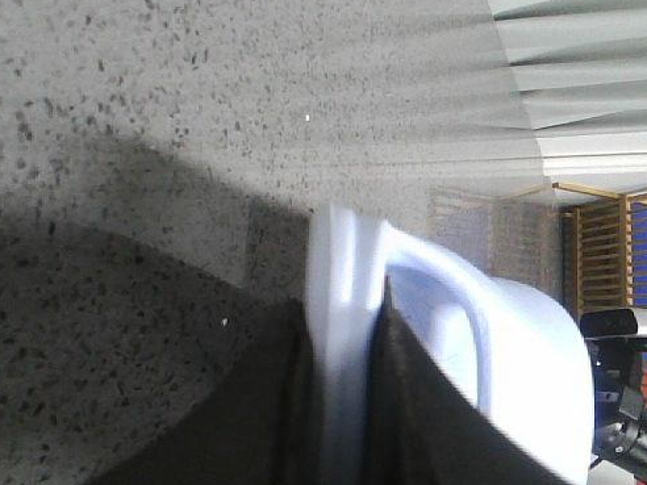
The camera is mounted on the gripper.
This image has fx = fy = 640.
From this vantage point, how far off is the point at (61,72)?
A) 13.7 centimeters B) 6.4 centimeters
A
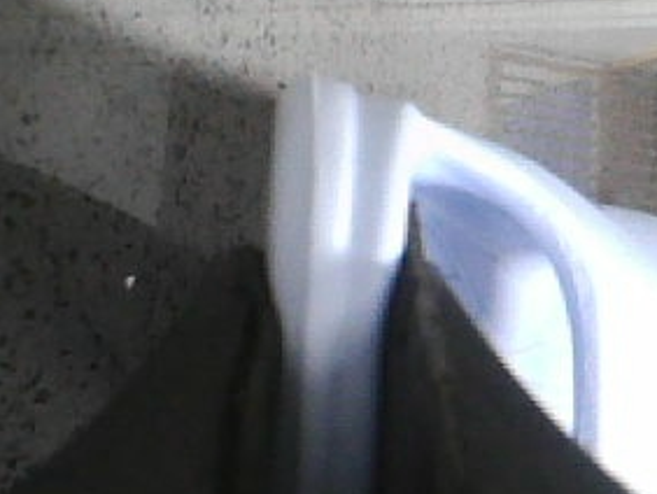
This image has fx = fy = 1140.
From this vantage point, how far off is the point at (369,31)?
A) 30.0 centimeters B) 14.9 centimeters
A
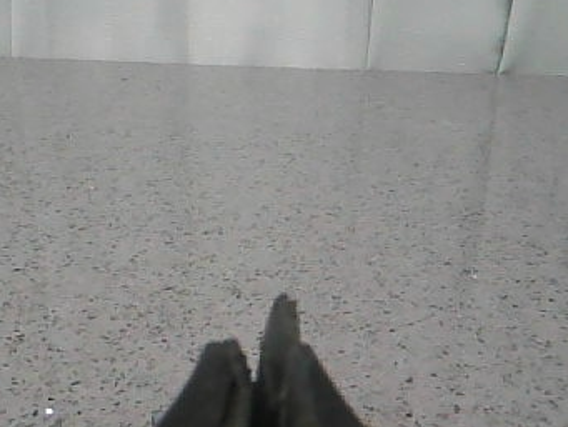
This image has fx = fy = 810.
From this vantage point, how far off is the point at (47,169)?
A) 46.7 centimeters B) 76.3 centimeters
A
